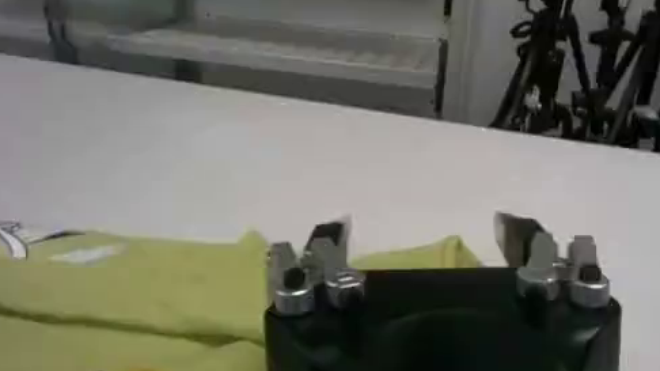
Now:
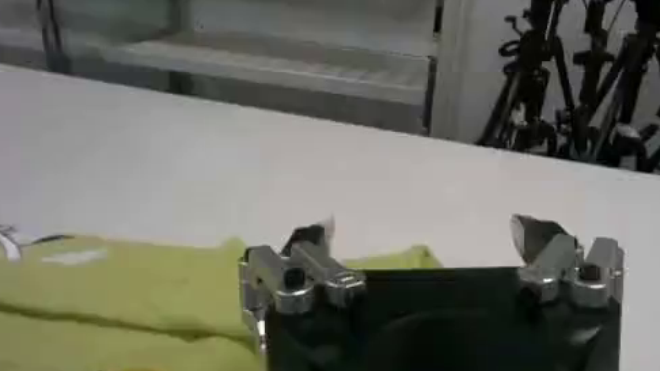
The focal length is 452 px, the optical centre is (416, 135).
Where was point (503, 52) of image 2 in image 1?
[515, 33]
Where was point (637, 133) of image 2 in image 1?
[656, 115]
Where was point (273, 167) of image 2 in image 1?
[286, 157]
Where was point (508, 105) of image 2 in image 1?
[521, 87]
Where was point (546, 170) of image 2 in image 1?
[571, 154]
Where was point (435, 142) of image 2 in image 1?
[448, 126]
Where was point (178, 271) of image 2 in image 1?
[191, 269]
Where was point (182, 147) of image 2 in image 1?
[192, 137]
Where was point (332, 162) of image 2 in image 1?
[347, 150]
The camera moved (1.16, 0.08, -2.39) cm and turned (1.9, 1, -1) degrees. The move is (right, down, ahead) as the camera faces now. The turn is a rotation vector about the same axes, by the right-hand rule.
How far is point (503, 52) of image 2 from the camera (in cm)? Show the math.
Match in image 1: (515, 33)
Lens distortion: small
Corrected for the turn = (515, 33) rotated by (-1.9, -1, 1) degrees = (508, 51)
Disparity in x = 508 - 503 = 5 px, too small to triangulate
Depth by eye ≈ 132.9 cm
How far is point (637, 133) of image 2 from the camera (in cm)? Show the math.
Match in image 1: (656, 115)
Lens distortion: small
Corrected for the turn = (656, 115) rotated by (-1.9, -1, 1) degrees = (646, 134)
Disparity in x = 646 - 637 = 9 px, too small to triangulate
Depth by eye ≈ 124.1 cm
